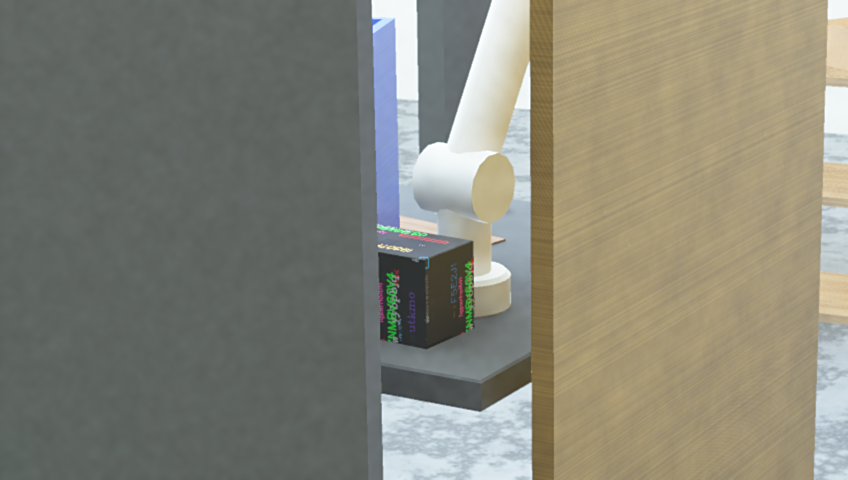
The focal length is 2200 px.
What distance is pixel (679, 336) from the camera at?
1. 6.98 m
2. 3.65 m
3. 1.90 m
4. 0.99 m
3
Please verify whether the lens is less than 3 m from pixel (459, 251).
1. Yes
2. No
1
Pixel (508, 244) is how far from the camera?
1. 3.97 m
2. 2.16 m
2
